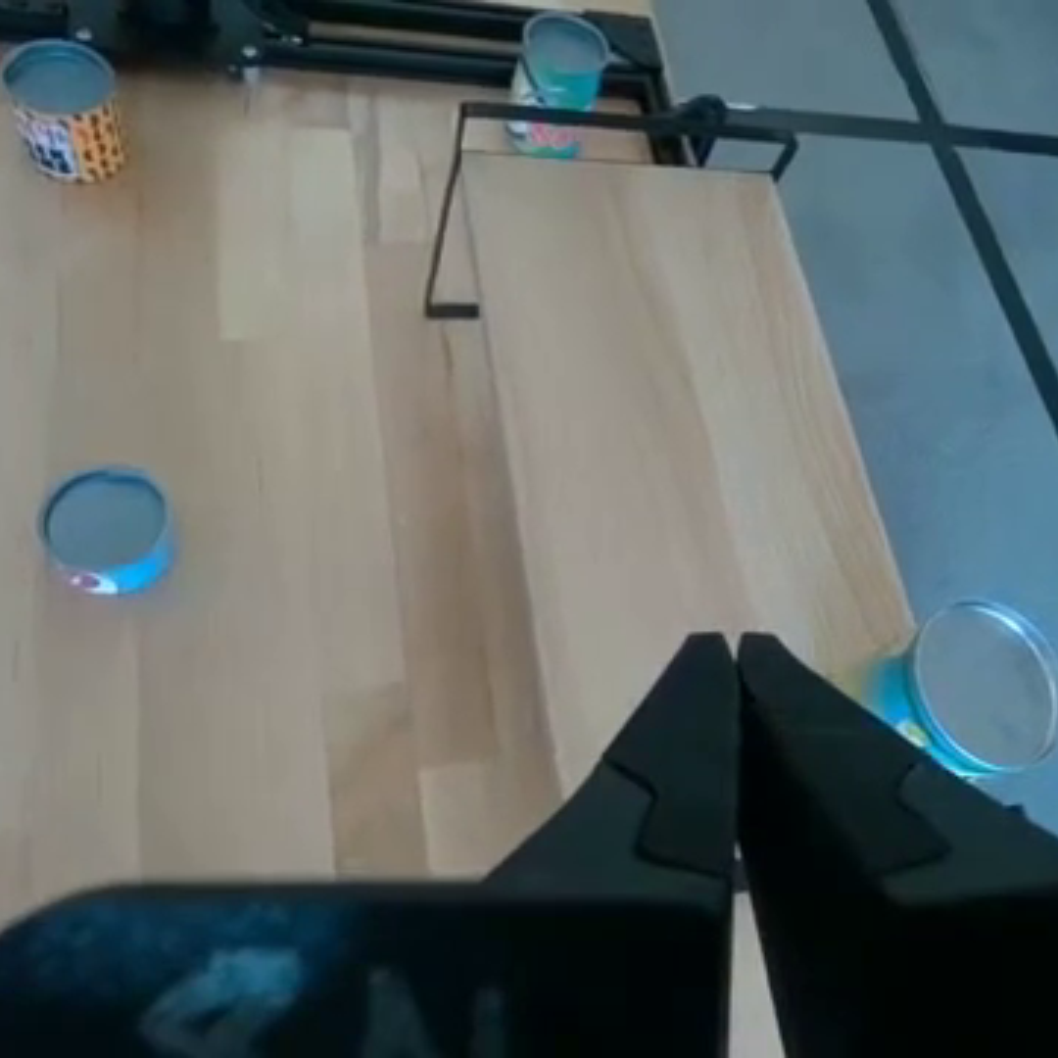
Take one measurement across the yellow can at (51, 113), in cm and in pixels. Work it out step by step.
True span ≈ 5.9 cm
Edge pixels: (16, 119), (115, 103)
Span in pixels = √((115 − 16)² + (119 − 103)²) = 100 px
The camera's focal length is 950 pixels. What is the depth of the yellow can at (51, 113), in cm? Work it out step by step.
Depth = focal length × true span ÷ span in pixels = 950 × 5.9 ÷ 100 = 56.0 cm
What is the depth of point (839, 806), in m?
0.07
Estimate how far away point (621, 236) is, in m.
0.54
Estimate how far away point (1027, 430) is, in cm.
200.1
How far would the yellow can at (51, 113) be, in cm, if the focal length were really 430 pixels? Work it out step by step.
Depth = focal length × true span ÷ span in pixels = 430 × 5.9 ÷ 100 = 25.4 cm
